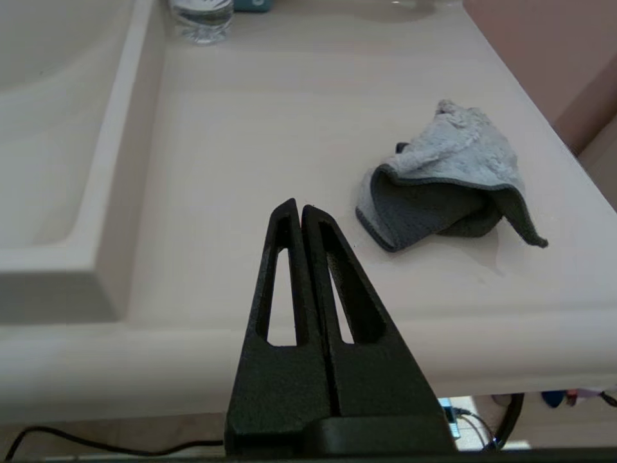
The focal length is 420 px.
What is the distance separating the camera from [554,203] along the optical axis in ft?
1.149

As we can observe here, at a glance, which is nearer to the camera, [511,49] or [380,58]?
[380,58]

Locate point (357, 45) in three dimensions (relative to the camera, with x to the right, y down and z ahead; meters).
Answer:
(0.052, -0.203, 0.459)

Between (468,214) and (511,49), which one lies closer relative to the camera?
(468,214)

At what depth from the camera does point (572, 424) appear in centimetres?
109.6

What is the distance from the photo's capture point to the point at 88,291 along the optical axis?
0.213 metres

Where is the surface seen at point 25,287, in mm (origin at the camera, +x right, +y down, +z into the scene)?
(-149, 29, 204)

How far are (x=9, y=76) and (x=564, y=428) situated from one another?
52.82 inches

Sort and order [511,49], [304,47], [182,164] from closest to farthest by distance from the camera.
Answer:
[182,164]
[304,47]
[511,49]

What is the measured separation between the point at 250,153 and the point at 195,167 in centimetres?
4.8

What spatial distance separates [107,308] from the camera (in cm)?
22.6

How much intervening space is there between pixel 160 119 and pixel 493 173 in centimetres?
26.7

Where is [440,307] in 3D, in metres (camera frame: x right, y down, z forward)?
(0.085, 0.050, 0.278)

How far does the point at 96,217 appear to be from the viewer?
217 mm

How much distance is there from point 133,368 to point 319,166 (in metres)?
0.205

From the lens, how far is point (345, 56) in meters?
0.444

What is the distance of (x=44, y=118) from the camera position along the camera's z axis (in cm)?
37.9

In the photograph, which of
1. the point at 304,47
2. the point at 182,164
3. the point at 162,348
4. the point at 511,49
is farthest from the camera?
the point at 511,49

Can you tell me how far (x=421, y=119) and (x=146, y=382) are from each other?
0.321 meters

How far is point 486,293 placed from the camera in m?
0.290

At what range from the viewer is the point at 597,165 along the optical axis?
774 mm

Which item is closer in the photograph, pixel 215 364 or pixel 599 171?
pixel 215 364

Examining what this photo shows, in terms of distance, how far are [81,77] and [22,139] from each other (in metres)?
0.085
